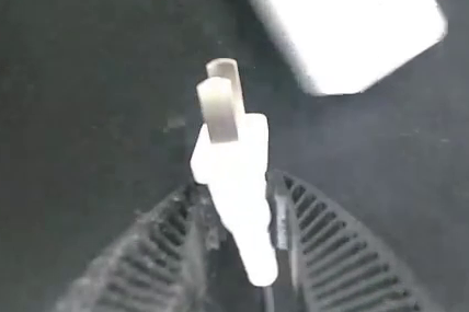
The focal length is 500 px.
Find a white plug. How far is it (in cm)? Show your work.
Position in the image: (230, 154)
Opposite edges: (193, 176), (266, 171)
Apparent size = sqrt((266 - 193)^2 + (176 - 171)^2) = 73 px
Real size: about 1.6 cm
Depth = focal length * real size / apparent size = 500 * 1.6 / 73 = 11.0 cm
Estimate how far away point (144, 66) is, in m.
0.13
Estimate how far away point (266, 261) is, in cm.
12.0
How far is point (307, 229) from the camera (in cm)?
10.6
